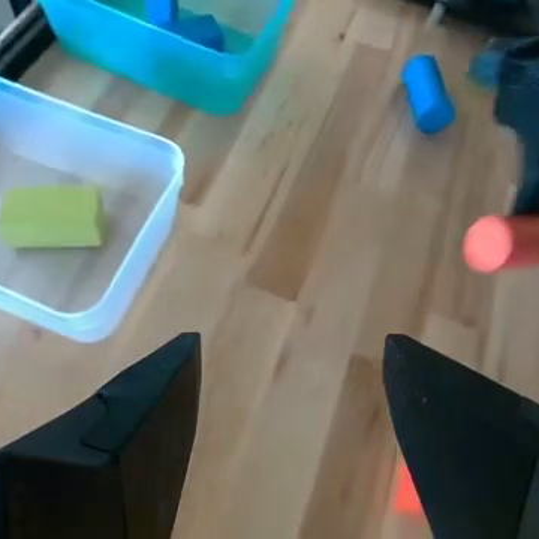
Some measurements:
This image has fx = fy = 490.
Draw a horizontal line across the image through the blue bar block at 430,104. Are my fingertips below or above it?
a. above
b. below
b
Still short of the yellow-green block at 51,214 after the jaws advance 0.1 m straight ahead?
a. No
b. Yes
b
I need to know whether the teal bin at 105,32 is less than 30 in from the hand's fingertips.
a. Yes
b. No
a
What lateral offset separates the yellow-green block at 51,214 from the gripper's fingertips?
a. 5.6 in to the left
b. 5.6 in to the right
a
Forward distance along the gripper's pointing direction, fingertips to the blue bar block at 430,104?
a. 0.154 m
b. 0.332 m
b
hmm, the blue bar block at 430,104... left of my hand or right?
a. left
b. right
b
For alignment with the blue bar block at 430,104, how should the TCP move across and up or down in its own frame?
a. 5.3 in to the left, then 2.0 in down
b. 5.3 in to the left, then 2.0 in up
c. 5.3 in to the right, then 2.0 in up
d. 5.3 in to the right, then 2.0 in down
c
